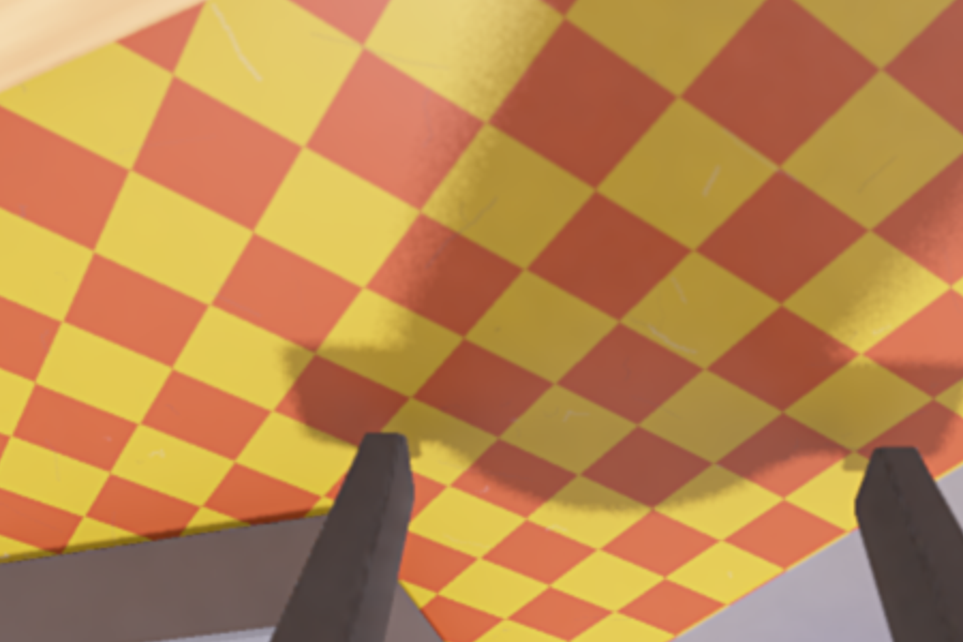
- Is the fingertip distance to pixel (574, 251) shorter than 2 cm? Write 1 for yes and 0 for no.
- 0
